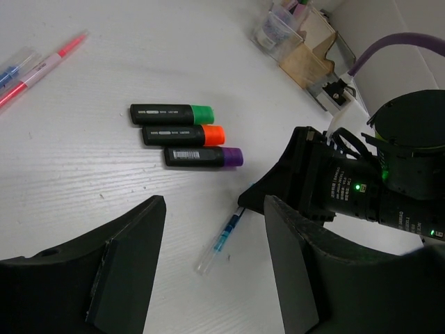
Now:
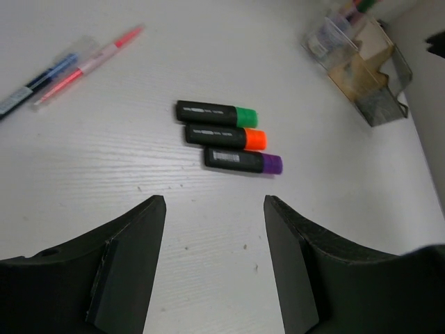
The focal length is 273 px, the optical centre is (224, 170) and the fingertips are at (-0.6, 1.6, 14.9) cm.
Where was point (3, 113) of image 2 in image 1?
out of view
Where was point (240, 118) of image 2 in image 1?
[197, 116]
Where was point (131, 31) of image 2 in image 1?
[74, 39]
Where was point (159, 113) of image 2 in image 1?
[113, 119]
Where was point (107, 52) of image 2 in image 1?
[50, 62]
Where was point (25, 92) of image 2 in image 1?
out of view
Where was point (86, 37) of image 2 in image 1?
[26, 49]
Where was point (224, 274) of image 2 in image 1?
[198, 268]
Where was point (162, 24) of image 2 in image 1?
[106, 29]
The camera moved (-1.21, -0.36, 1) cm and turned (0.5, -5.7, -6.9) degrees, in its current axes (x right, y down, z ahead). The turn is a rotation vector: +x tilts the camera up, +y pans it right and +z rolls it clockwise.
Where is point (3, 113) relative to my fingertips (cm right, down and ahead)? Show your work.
Same point in image 1: out of view, so can't triangulate
Depth ~ 20.6 cm
Right of the camera ~ -16.9 cm
Down from the camera ~ -4.4 cm
From the fingertips = (right, down, depth) - fingertips = (-16.9, -4.4, 20.6) - (-0.6, 1.6, 14.9) = (-16.3, -6.0, 5.7) cm
Between the fingers? no
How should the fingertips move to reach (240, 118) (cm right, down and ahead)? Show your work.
Same point in image 1: (197, 116)
Lens distortion: small
Corrected for the turn = (197, 116) rotated by (-0.5, 5.7, 6.9) degrees = (231, 117)
Parallax in x = 231 - 240 = -9 px, too small to triangulate
Depth ~ 32.9 cm
Right of the camera = (x - centre x) * depth / focal length = (240 - 224) * 32.9 / 273 = 1.9 cm
Down from the camera = (y - centre y) * depth / focal length = (118 - 170) * 32.9 / 273 = -6.3 cm
From the fingertips = (right, down, depth) - fingertips = (1.9, -6.3, 32.9) - (-0.6, 1.6, 14.9) = (2.5, -7.9, 18.0) cm
Between the fingers? no
